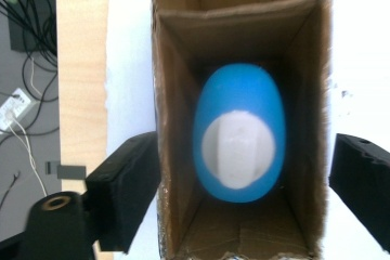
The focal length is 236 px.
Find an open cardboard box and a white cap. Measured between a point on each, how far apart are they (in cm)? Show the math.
Open cardboard box: pixel (177, 162), depth ≈ 15.4 cm
White cap: pixel (237, 148), depth ≈ 10.1 cm
Gap in the image plane ≈ 3.9 cm
Depth gap = 15.4 - 10.1 = 5.3 cm
Distance = sqrt(gap in the image plane^2 + depth gap^2) = sqrt(3.9^2 + 5.3^2) = 6.6 cm
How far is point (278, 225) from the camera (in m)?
0.165
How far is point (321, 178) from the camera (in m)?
0.137
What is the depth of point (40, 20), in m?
1.003
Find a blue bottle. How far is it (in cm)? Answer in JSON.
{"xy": [241, 98], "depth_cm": 11.5}
